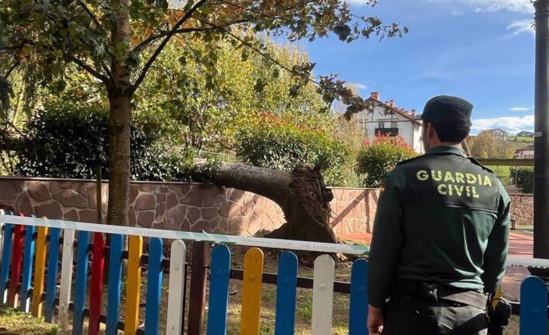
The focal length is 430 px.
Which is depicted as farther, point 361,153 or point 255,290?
point 361,153

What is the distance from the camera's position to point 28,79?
667cm

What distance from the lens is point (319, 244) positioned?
3.02 metres

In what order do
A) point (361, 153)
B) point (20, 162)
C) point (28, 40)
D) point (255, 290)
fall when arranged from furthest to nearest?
1. point (361, 153)
2. point (20, 162)
3. point (28, 40)
4. point (255, 290)

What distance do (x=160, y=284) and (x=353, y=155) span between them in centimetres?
1183

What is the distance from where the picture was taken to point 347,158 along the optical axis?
41.0ft

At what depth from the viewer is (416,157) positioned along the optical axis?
6.05 feet

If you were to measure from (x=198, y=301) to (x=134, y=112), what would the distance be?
7887mm

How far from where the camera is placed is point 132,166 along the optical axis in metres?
7.54

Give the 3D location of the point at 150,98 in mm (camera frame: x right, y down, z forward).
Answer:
(-3215, -1781, 11102)

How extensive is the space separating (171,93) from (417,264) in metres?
5.50

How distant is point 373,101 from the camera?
18.8ft

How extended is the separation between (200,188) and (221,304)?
18.5ft

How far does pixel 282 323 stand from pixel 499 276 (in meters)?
1.20

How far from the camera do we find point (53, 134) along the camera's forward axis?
668 centimetres

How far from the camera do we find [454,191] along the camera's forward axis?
1.73 metres

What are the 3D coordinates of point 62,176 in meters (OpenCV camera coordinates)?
(-3.26, 0.14, 6.61)

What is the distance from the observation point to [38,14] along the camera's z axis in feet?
12.2

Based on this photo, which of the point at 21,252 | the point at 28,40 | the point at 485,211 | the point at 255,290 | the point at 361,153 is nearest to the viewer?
the point at 485,211

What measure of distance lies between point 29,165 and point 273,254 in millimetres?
4034

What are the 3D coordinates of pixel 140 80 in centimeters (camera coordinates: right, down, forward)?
(-155, -100, 493)

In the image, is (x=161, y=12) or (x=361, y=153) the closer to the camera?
(x=161, y=12)

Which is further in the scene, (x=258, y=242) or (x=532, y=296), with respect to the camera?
(x=258, y=242)
